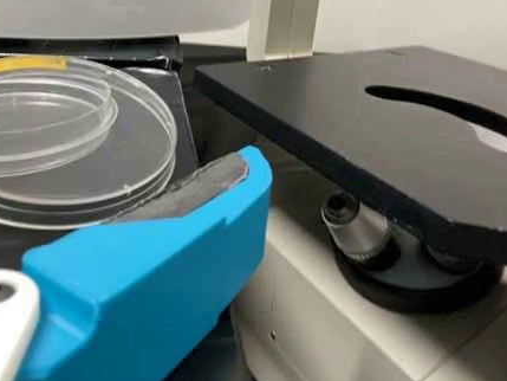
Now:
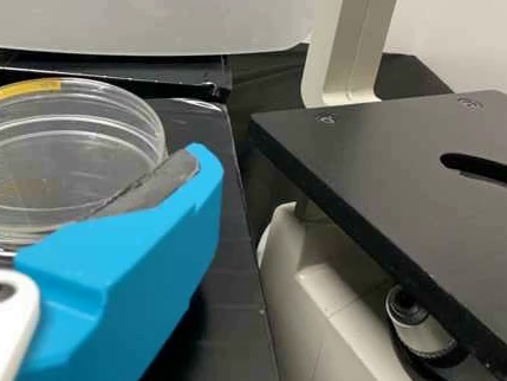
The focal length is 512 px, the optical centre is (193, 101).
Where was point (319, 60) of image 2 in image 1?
[259, 26]
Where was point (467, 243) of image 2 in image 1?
[383, 139]
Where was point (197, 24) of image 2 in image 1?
[149, 5]
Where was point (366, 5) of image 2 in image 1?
out of view
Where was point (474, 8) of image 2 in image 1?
[414, 2]
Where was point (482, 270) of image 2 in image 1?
[394, 155]
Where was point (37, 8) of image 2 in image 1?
out of view
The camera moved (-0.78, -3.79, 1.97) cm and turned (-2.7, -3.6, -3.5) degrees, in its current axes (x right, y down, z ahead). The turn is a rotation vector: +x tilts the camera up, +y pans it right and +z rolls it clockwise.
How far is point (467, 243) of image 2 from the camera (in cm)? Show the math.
Match in image 1: (383, 139)
Lens distortion: small
With the camera's turn undone = (383, 139) rotated by (2.7, 3.6, 3.5) degrees = (418, 128)
Shift in y = 128 − 243 = -115 px
Pixels from centre = 128 − 101 = 27 px
Depth = (focal length × move down − pixels from centre × move ahead) ÷ shift = (512 × (-3.79) − 27 × 1.97) ÷ (-115) = (-1940.48 − 53.19) ÷ (-115) = -1993.67 ÷ (-115) = 17.3 cm
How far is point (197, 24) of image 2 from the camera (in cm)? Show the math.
Match in image 1: (149, 5)
Lens distortion: small
With the camera's turn undone = (149, 5) rotated by (2.7, 3.6, 3.5) degrees = (188, -21)
Shift in y = -21 − 24 = -45 px
Pixels from centre = -21 − 101 = -122 px
Depth = (focal length × move down − pixels from centre × move ahead) ÷ shift = (512 × (-3.79) − (-122) × 1.97) ÷ (-45) = (-1940.48 − (-240.34)) ÷ (-45) = -1700.14 ÷ (-45) = 37.8 cm
